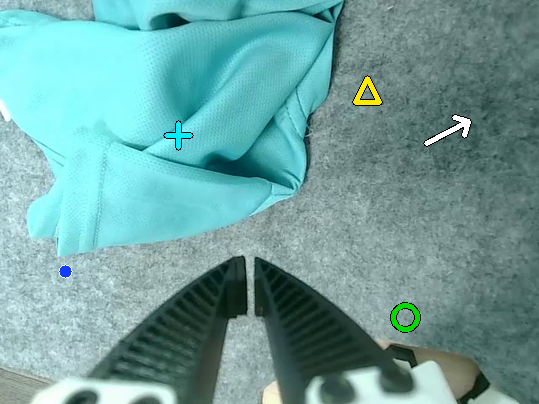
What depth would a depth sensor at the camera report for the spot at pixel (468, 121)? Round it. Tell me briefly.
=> 0.18 m.
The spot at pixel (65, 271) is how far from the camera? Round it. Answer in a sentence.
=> That's 0.22 m.
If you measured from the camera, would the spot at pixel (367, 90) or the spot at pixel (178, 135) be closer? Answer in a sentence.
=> The closer one is the spot at pixel (178, 135).
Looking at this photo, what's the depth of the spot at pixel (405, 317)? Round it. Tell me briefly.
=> Roughly 0.21 m.
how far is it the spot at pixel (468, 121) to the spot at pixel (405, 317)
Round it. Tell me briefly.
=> Estimated: 0.11 m.
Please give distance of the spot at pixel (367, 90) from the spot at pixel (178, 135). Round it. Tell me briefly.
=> Somewhere around 0.09 m.
